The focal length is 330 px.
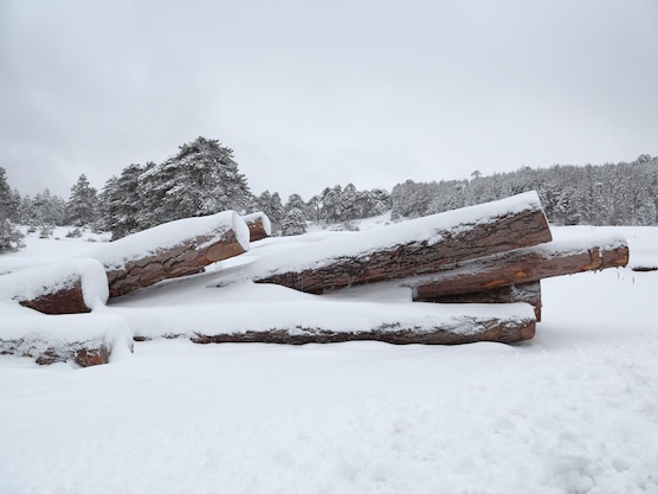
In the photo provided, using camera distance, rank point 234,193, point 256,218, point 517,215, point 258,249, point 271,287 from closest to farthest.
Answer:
point 517,215
point 271,287
point 256,218
point 258,249
point 234,193

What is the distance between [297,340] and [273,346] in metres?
0.34

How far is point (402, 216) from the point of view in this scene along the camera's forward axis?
4738 cm

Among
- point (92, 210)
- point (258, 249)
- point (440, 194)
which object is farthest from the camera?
point (440, 194)

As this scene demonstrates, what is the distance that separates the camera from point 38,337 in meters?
4.04

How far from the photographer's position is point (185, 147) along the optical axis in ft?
54.5

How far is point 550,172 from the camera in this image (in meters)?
51.4

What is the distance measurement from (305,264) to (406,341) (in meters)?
2.21

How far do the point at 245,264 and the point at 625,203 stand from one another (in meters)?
52.0

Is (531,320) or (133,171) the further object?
(133,171)

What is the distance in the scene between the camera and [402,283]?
592cm

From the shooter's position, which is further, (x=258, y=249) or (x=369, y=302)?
(x=258, y=249)

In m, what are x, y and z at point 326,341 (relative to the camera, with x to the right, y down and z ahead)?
(-0.04, 1.34, 4.69)

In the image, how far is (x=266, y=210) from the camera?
118 feet

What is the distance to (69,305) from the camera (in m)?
5.28

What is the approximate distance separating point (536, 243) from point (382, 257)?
2.40m

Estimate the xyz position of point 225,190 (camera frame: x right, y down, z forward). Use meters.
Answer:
(-5.38, -2.96, 17.36)

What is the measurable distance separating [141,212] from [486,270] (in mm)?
17867

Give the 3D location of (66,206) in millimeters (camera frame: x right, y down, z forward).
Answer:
(-27833, -4273, 35511)

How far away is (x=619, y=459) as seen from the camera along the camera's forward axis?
1467 millimetres

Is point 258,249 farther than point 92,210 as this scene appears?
No

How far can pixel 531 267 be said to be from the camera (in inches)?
214

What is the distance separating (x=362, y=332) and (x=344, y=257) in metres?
1.47
